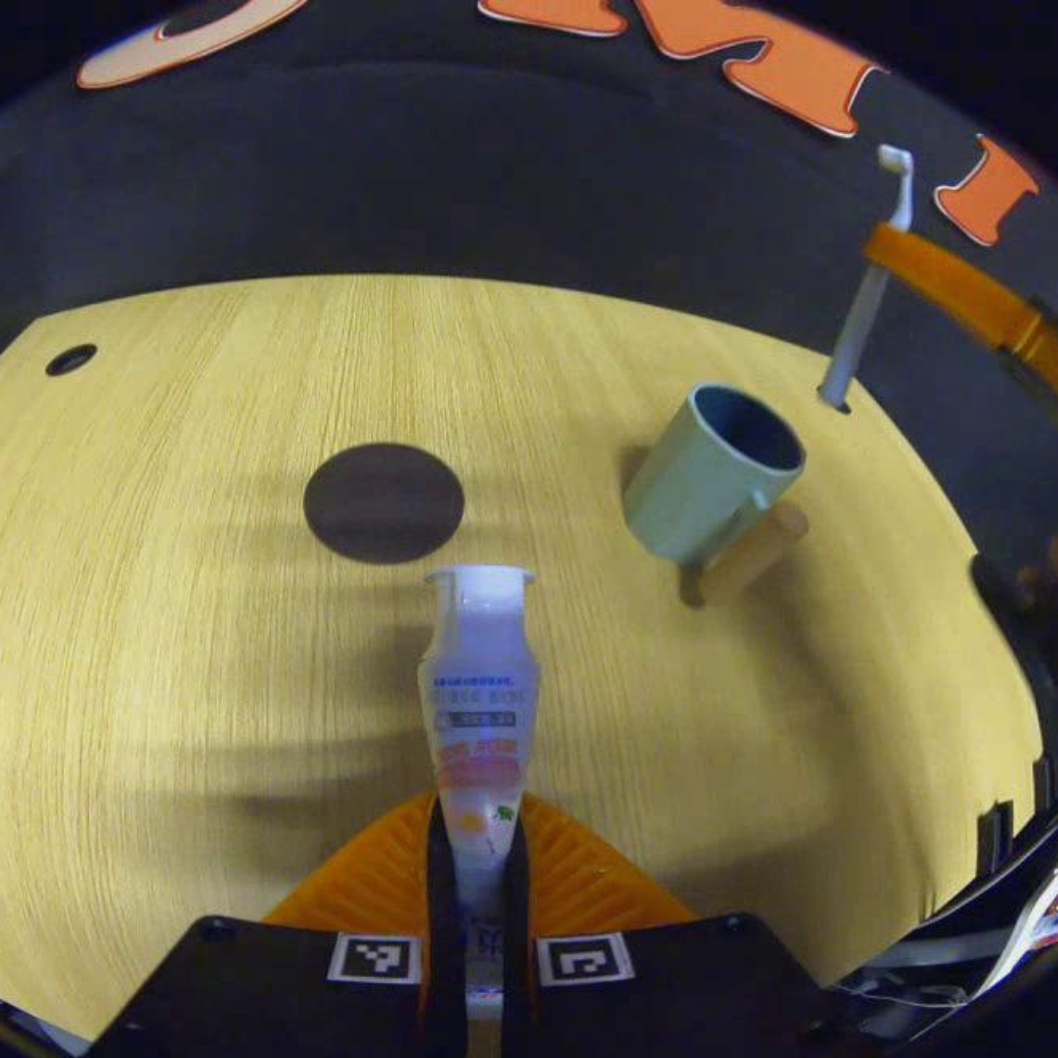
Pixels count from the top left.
- How wide does the dark round coaster at column 383, row 504 measure?
- About 3.5 inches.
- From where this photo was taken, how far away is the dark round coaster at column 383, row 504?
- The dark round coaster at column 383, row 504 sits about 10.5 inches away.
- how far away is the wooden counter at column 94, row 670 from the camera in this shot
- Somewhere near 7.3 inches.
